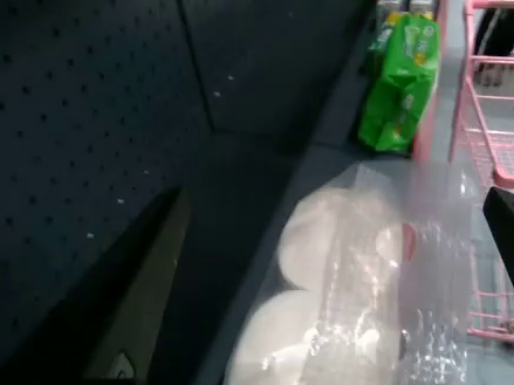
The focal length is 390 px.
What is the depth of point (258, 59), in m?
0.63
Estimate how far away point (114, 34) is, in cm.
34.1
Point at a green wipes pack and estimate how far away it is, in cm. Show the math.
Location: (399, 94)
Edge pixels: (379, 76), (430, 95)
Apparent size = sqrt((430 - 379)**2 + (95 - 76)**2) = 54 px
Actual size ~ 6.3 cm
Depth = focal length * actual size / apparent size = 390 * 6.3 / 54 = 45.5 cm
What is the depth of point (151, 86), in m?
0.40
